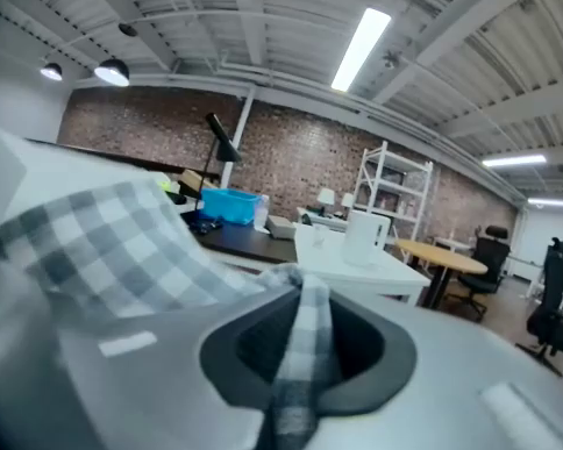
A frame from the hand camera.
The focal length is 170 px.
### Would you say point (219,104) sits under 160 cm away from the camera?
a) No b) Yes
a

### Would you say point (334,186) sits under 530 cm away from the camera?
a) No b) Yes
b

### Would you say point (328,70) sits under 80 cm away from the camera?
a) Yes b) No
b

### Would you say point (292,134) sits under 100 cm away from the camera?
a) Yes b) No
b

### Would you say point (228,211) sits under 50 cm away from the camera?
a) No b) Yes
a

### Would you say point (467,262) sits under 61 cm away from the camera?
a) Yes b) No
b

